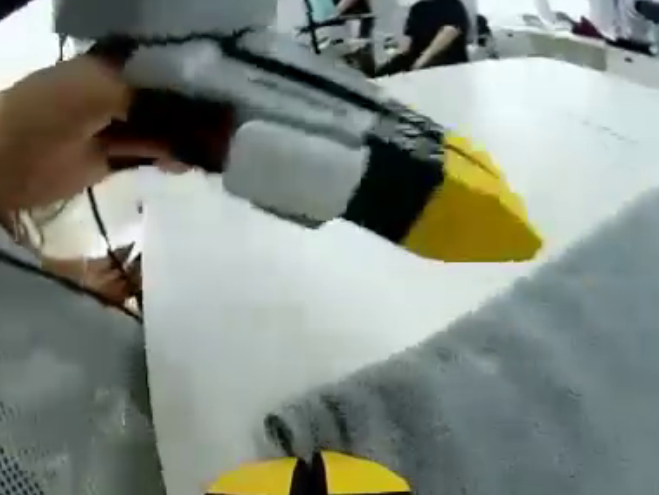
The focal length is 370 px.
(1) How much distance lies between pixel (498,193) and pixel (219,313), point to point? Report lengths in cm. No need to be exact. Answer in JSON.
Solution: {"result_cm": 19}
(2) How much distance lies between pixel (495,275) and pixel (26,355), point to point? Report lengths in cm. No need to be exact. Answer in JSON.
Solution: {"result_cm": 26}
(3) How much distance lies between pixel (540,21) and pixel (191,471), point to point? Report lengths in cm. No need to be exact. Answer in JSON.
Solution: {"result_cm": 521}
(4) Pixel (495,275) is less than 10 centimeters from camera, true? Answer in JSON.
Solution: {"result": false}
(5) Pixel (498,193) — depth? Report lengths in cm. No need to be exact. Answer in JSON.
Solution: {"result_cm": 9}
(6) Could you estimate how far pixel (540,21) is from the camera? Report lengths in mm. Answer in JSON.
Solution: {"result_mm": 3391}
